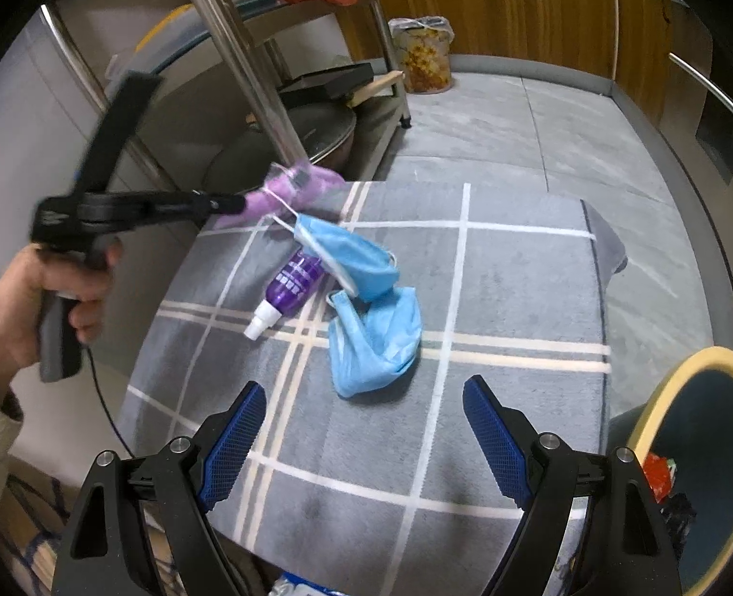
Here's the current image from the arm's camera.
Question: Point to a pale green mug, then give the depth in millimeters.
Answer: I don't see any pale green mug in this image.

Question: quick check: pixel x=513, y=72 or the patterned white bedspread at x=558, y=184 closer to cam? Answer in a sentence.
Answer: I can't answer that: there isn't a patterned white bedspread in the photo.

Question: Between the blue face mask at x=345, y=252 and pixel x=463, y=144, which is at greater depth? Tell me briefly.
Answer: Pixel x=463, y=144, I'd say.

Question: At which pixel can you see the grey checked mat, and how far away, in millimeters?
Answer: x=509, y=286, 230 millimeters

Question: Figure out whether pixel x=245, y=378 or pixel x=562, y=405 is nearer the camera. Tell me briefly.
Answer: Pixel x=562, y=405, I think.

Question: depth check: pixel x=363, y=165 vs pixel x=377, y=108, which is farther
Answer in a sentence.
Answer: Pixel x=377, y=108 is the more distant one.

